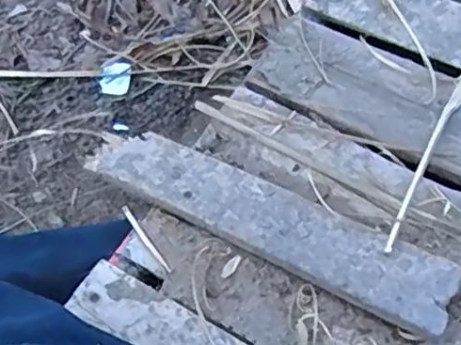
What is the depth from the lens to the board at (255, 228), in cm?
48.2
